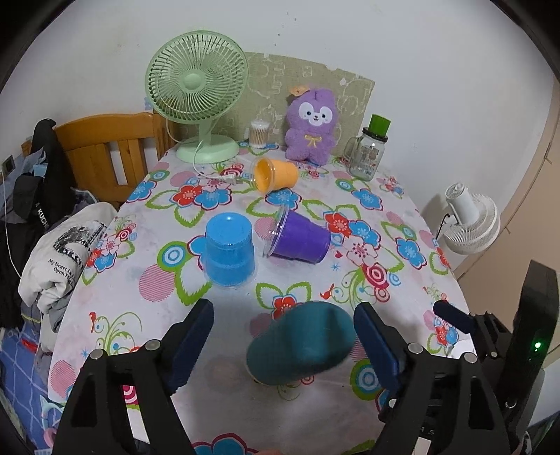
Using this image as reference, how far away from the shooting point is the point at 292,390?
199mm

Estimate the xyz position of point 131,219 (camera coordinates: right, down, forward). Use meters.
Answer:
(-0.274, -0.044, 0.323)

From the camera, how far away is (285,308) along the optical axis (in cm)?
27.1

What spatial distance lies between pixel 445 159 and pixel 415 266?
615 millimetres

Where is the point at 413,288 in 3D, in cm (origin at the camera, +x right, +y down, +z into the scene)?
(23.4, 7.9, 32.5)

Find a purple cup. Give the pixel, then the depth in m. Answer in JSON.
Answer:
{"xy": [299, 238], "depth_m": 0.284}

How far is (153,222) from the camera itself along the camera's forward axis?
1.080ft

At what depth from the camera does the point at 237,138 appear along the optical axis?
0.606 metres

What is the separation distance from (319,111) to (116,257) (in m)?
0.566

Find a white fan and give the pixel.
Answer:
(471, 221)

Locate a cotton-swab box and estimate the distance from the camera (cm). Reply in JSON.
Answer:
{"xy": [260, 133], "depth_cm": 55.5}

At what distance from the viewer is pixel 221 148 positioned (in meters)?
0.507

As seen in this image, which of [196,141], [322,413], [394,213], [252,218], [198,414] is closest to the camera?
[198,414]

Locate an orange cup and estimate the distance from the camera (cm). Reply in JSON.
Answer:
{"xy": [277, 174], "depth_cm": 38.9}

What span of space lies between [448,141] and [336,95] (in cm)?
49.2

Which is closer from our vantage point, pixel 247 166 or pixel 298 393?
pixel 298 393

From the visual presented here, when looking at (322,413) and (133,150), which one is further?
(133,150)

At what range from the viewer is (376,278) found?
0.327 metres

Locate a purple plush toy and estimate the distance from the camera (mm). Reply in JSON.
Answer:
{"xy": [313, 126], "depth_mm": 497}

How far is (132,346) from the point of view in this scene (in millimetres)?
191

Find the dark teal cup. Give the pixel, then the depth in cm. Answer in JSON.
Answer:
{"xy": [301, 341], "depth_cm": 13.1}

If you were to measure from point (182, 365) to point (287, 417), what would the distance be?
0.177 m

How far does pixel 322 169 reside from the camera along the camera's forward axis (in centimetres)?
55.8
